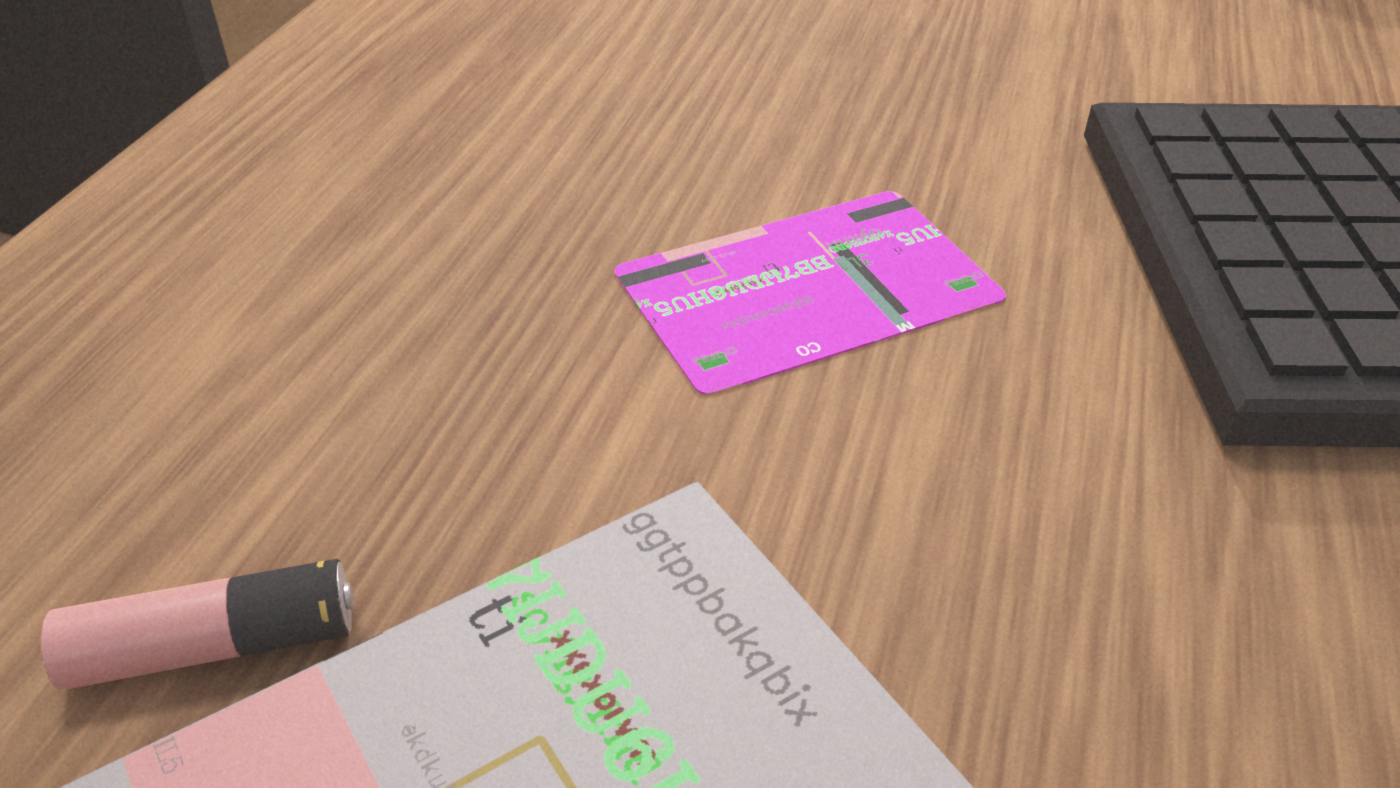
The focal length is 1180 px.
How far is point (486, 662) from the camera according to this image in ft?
0.600

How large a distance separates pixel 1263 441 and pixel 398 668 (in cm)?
18.7

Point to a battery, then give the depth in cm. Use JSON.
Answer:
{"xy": [196, 624], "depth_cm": 20.7}

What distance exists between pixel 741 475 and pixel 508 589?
0.073 meters

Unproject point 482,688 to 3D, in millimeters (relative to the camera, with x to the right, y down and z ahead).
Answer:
(-33, 45, 179)

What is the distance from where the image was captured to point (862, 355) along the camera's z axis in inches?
11.07

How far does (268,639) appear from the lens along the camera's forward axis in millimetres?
211

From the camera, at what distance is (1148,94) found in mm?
375

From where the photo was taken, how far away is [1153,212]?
302 mm

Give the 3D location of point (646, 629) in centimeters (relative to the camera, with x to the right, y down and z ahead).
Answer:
(-0.8, 3.7, 18.8)

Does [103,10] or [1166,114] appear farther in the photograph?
[103,10]

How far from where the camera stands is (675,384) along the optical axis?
0.273 metres

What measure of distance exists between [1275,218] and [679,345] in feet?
0.502

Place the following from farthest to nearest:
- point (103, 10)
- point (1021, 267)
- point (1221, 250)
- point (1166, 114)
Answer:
point (103, 10), point (1166, 114), point (1021, 267), point (1221, 250)

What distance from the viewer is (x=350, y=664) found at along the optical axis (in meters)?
0.182

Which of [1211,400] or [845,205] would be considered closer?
[1211,400]

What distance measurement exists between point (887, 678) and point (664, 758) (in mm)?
59

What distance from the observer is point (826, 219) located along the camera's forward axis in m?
0.321
